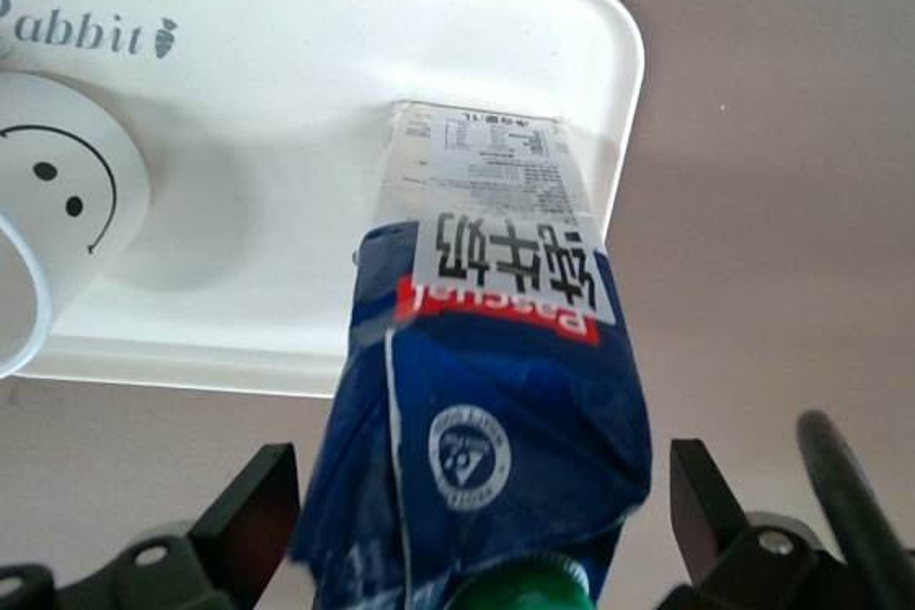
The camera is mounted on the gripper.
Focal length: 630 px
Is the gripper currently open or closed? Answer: The gripper is open, with its jaws apart.
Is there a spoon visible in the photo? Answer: No, there is no spoon in view.
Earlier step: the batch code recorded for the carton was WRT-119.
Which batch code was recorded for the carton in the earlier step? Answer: WRT-119
left shift needed to align gripper with the smiley cup at [41, 237]? Answer yes or no. Answer: yes
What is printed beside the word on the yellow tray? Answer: The tray is white, not yellow.
